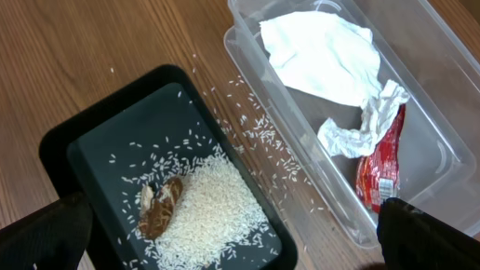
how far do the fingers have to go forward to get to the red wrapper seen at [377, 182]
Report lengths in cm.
20.9 centimetres
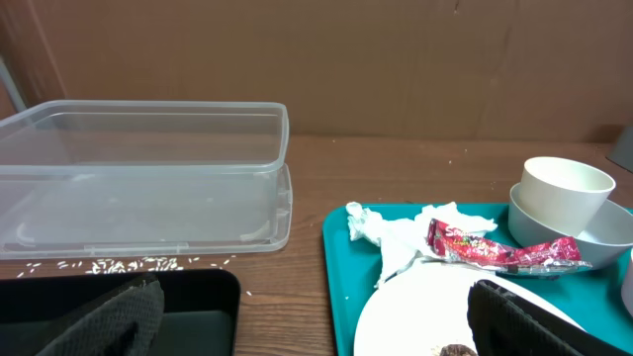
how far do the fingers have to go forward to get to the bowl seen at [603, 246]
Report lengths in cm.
16.8 centimetres
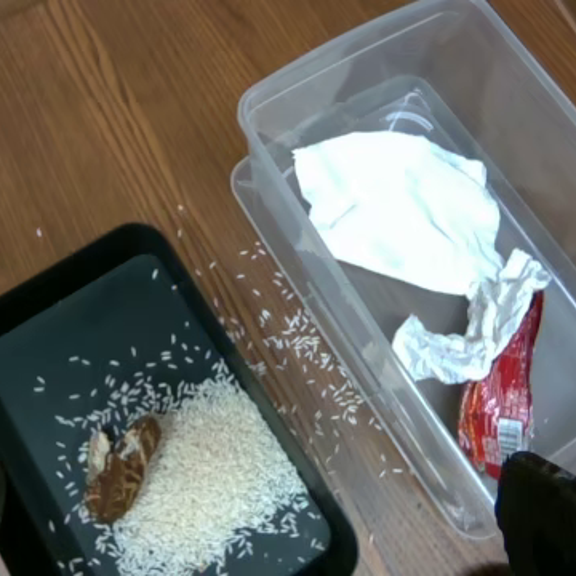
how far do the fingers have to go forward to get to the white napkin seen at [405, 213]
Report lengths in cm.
30.4 centimetres
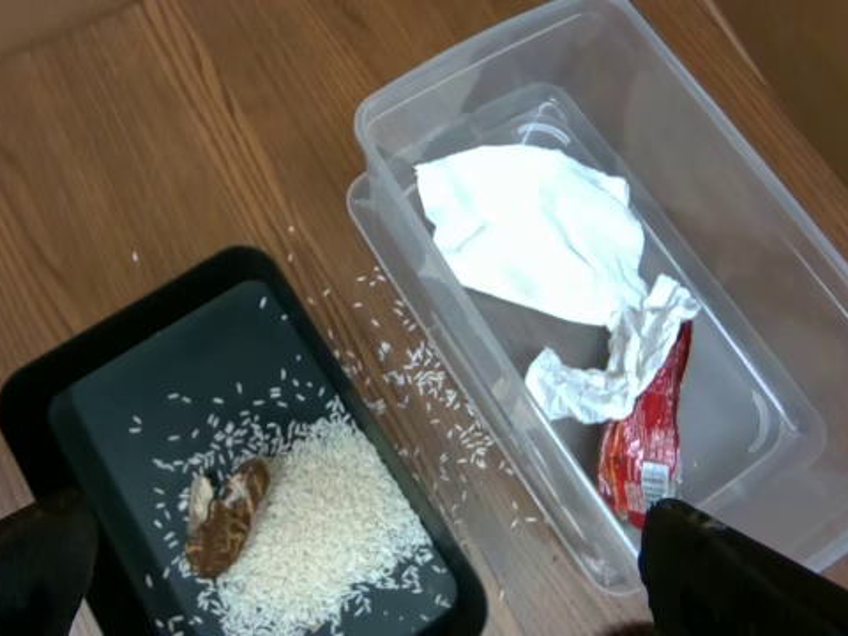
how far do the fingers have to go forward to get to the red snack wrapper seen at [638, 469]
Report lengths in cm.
19.8 centimetres
